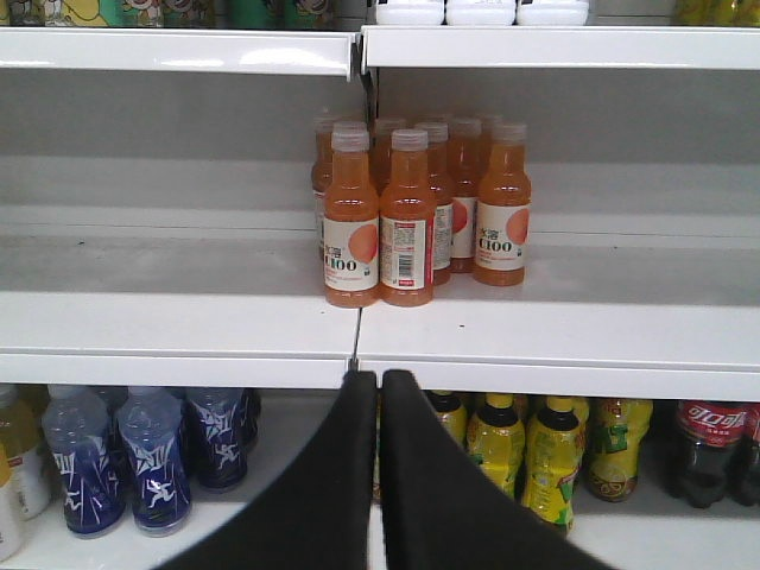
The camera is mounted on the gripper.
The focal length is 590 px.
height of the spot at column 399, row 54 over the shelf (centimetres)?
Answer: approx. 27.8 cm
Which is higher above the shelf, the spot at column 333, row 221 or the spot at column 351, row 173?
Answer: the spot at column 351, row 173
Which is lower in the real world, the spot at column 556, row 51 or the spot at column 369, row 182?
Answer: the spot at column 369, row 182
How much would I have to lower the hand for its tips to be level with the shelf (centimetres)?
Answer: approx. 22.8 cm
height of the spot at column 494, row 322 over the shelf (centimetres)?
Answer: approx. 0.0 cm
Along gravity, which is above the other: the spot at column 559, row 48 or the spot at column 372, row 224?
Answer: the spot at column 559, row 48
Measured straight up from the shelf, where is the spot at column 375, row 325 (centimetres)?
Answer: approx. 0.0 cm
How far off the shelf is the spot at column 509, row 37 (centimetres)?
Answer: approx. 29.2 cm
